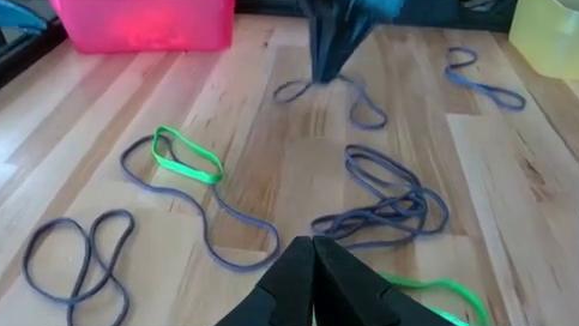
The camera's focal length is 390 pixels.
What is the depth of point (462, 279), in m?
0.22
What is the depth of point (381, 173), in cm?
28.2
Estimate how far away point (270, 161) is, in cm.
28.9
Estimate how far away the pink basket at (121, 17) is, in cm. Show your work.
Actual size ≈ 17.2 cm
Edges: (55, 10), (233, 10)
Size in the image = 233 - 55 = 178 px
Depth = focal length × actual size / size in the image = 390 × 17.2 / 178 = 37.7 cm
